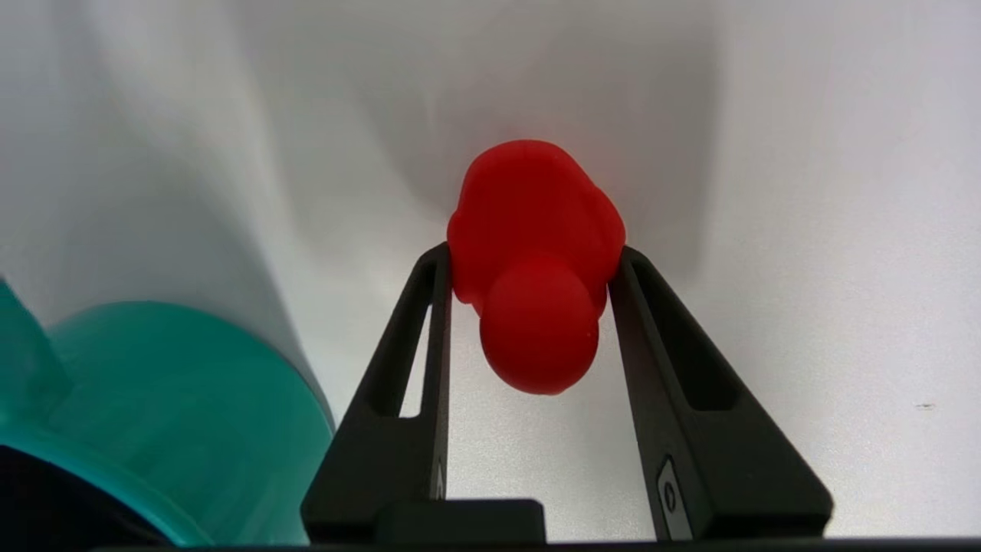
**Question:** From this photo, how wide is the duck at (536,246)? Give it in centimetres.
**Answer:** 3.5cm

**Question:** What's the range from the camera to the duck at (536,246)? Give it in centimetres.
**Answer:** 10.1cm

